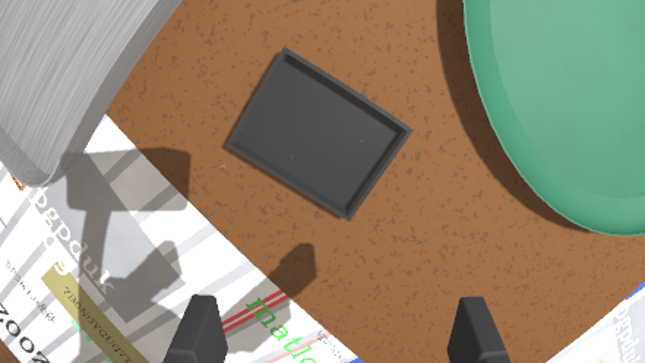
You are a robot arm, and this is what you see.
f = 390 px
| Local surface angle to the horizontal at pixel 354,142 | 0° |
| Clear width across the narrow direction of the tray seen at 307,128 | 6.1cm |
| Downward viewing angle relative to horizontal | 74° |
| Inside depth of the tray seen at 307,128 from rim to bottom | 1.2cm |
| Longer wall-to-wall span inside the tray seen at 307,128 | 8.1cm |
